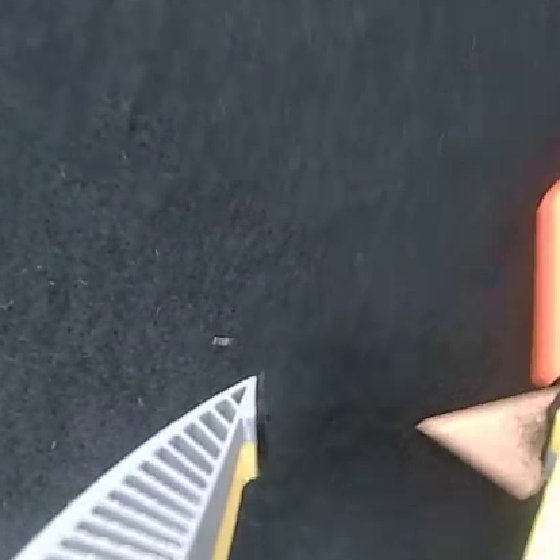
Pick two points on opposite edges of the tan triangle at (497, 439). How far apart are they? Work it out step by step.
True size ≈ 2.4 cm
Opposite edges: (488, 403), (511, 494)
Size in the image = √((511 − 488)² + (494 − 403)²) = 94 px
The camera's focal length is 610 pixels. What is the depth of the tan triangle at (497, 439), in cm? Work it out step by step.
Distance = focal length × true size ÷ size in the image = 610 × 2.4 ÷ 94 = 15.6 cm
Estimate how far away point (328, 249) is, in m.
0.158
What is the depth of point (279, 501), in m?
0.157
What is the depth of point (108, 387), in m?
0.152
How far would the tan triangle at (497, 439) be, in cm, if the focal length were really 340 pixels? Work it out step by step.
Distance = focal length × true size ÷ size in the image = 340 × 2.4 ÷ 94 = 8.7 cm
